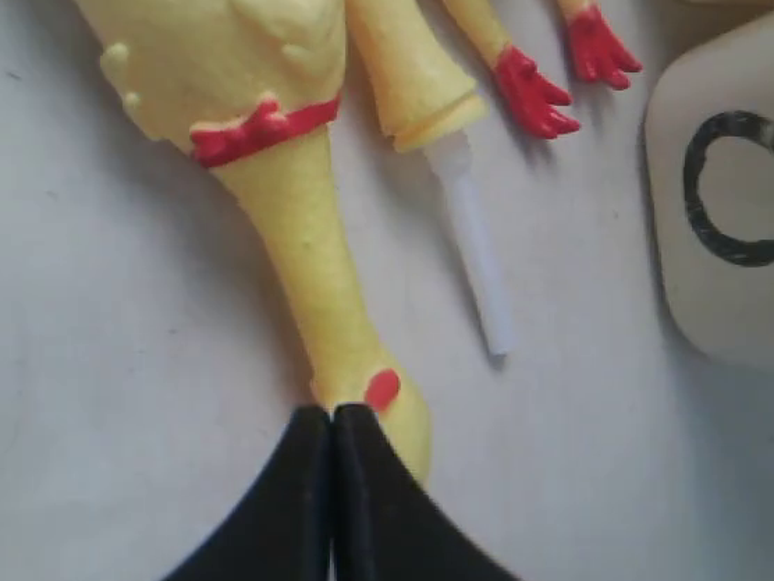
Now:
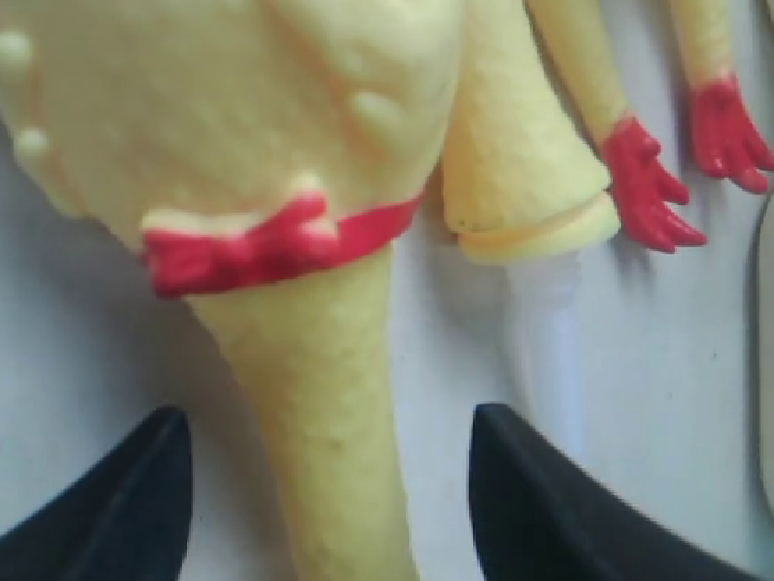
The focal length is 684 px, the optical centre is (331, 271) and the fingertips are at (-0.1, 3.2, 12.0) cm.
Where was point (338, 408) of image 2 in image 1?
[304, 224]
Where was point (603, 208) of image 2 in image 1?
[471, 101]
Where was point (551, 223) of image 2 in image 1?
[438, 116]
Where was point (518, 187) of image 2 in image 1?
[413, 97]
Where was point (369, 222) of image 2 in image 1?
[304, 114]
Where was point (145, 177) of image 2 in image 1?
[189, 107]
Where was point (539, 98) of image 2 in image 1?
[423, 39]
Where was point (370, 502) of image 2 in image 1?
[332, 277]
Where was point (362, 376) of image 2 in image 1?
[317, 205]
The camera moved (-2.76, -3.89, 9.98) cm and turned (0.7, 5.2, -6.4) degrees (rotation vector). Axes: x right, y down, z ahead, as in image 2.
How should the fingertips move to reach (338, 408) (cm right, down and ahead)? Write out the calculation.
In image 1: (304, 224)
Lens distortion: small
Corrected for the turn = (304, 224) rotated by (-0.7, -5.2, 6.4) degrees = (247, 226)
Shift in y = 226 - 408 = -182 px
Pixels from centre = 226 - 271 = -45 px
Depth = (focal length * move down - pixels from centre * move ahead) / shift = (684 * (-3.89) - (-45) * 9.98) / (-182) = (-2660.76 - (-449.1)) / (-182) = -2211.66 / (-182) = 12.2 cm
Right of the camera = (x - centre x) * depth / focal length = (338 - 331) * 12.2 / 684 = 0.1 cm
Down from the camera = (y - centre y) * depth / focal length = (408 - 271) * 12.2 / 684 = 2.4 cm
Offset = (right, down, depth) - fingertips = (0.1, 2.4, 12.2) - (-0.1, 3.2, 12.0) = (0.2, -0.8, 0.2) cm
Between the fingers? yes
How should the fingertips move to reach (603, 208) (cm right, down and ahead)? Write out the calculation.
In image 1: (471, 101)
Lens distortion: small
Corrected for the turn = (471, 101) rotated by (-0.7, -5.2, 6.4) degrees = (424, 125)
Shift in x = 424 - 603 = -179 px
Pixels from centre = 424 - 331 = 93 px
Depth = (focal length * move right - pixels from centre * move ahead) / shift = (684 * (-2.76) - 93 * 9.98) / (-179) = (-1887.84 - 928.14) / (-179) = -2815.98 / (-179) = 15.7 cm
Right of the camera = (x - centre x) * depth / focal length = (603 - 331) * 15.7 / 684 = 6.2 cm
Down from the camera = (y - centre y) * depth / focal length = (208 - 271) * 15.7 / 684 = -1.4 cm
Offset = (right, down, depth) - fingertips = (6.2, -1.4, 15.7) - (-0.1, 3.2, 12.0) = (6.3, -4.6, 3.7) cm
Between the fingers? no
